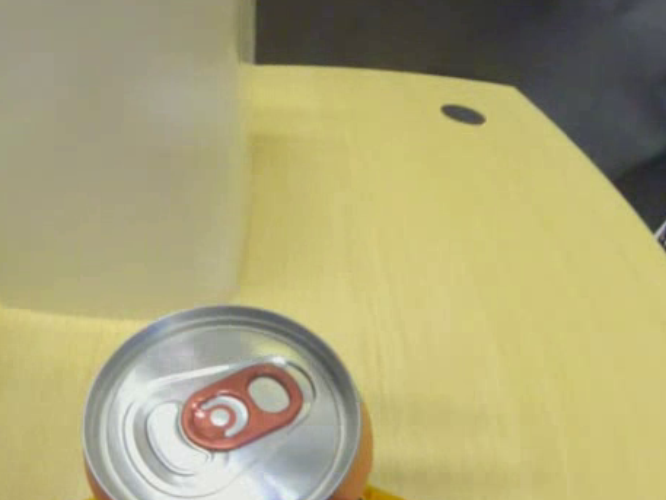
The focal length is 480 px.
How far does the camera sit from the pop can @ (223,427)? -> The depth of the pop can @ (223,427) is 0.093 meters.
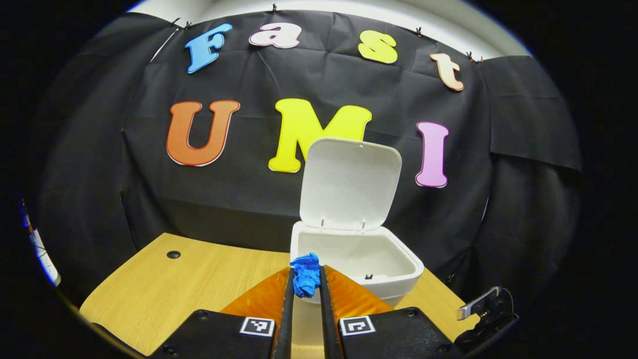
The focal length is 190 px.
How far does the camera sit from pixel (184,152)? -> The depth of pixel (184,152) is 0.574 meters.
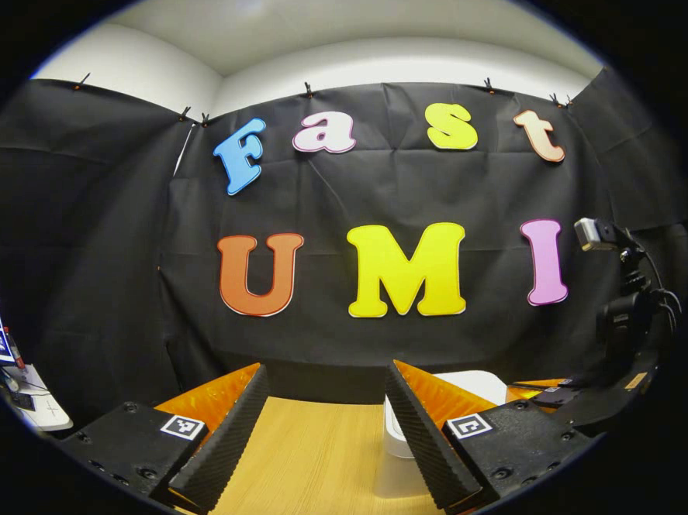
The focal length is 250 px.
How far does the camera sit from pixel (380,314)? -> The depth of pixel (380,314) is 0.738 meters.
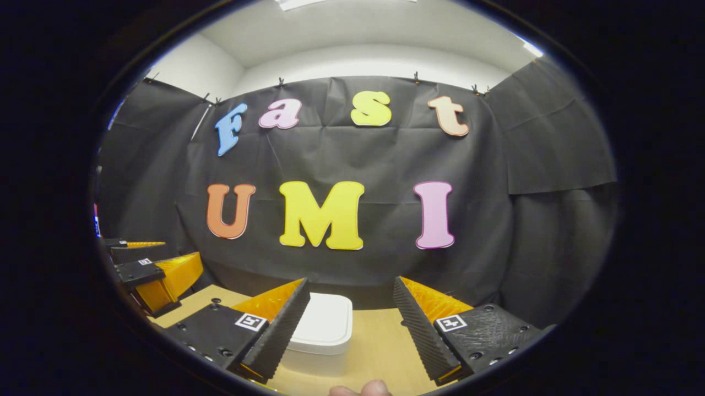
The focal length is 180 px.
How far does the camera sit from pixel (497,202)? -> The depth of pixel (497,202) is 0.602 meters.
